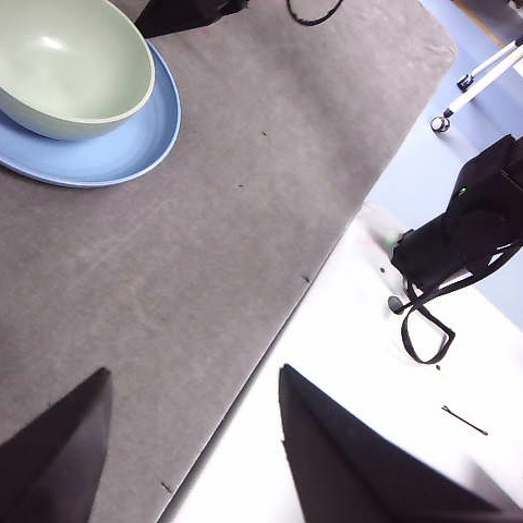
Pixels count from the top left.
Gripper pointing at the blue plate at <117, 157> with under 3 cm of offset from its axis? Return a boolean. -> False
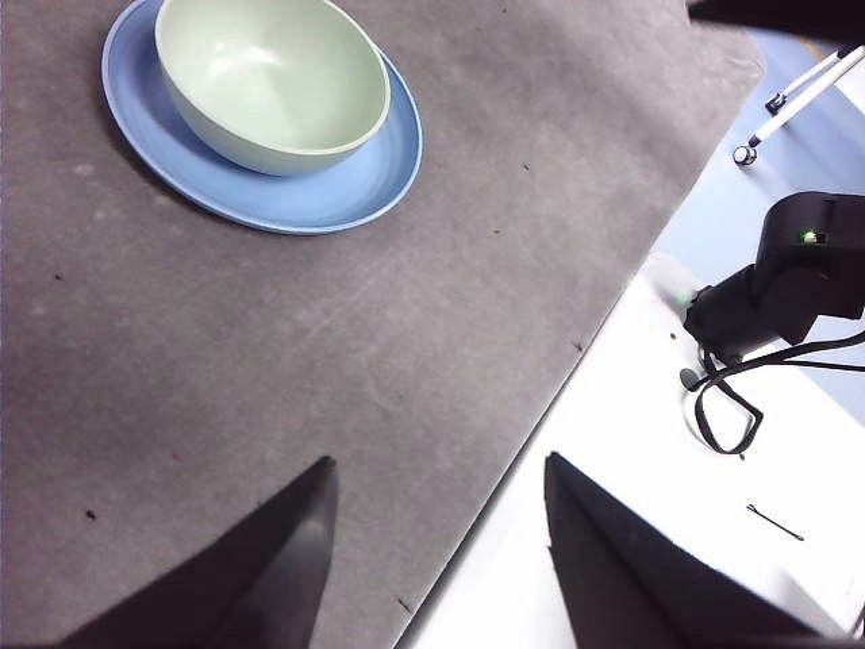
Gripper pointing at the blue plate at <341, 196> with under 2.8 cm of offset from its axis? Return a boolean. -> False
